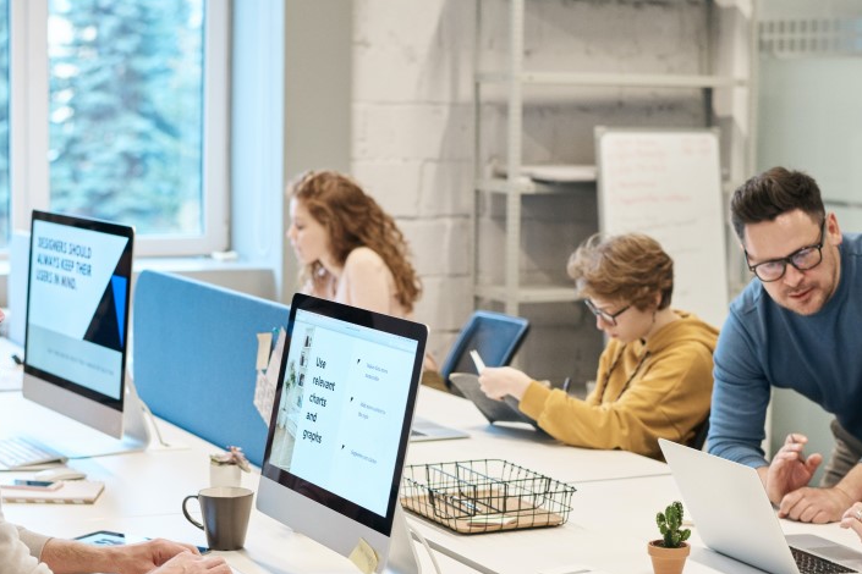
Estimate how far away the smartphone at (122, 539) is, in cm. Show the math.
Edges: (74, 537), (207, 547)
True size parallel to the image plane ≈ 20.5 cm
Apparent size = √((207 - 74)² + (547 - 537)²) = 133 px
Focal length ≈ 1420 px
Distance from the camera = focal length × true size / apparent size = 1420 × 20.5 / 133 = 218.9 cm
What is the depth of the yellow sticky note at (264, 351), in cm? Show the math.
Edges: (265, 332), (264, 369)
True size parallel to the image plane ≈ 7.2 cm
Apparent size = √((265 - 264)² + (369 - 332)²) = 37 px
Distance from the camera = focal length × true size / apparent size = 1420 × 7.2 / 37 = 276.3 cm
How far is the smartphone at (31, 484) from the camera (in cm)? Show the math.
Edges: (1, 483), (60, 487)
True size parallel to the image plane ≈ 10.6 cm
Apparent size = √((60 - 1)² + (487 - 483)²) = 59 px
Distance from the camera = focal length × true size / apparent size = 1420 × 10.6 / 59 = 255.1 cm
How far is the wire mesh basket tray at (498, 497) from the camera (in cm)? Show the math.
Edges: (400, 503), (575, 489)
True size parallel to the image plane ≈ 30.1 cm
Apparent size = √((575 - 400)² + (503 - 489)²) = 176 px
Distance from the camera = focal length × true size / apparent size = 1420 × 30.1 / 176 = 242.9 cm
